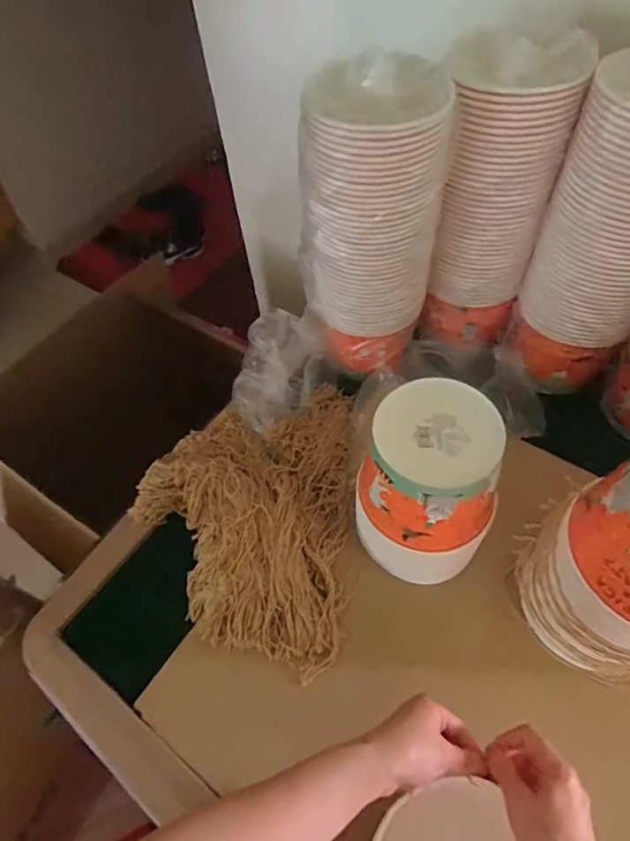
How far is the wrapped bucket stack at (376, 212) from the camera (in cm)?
66.8
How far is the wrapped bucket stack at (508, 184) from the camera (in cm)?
68.8
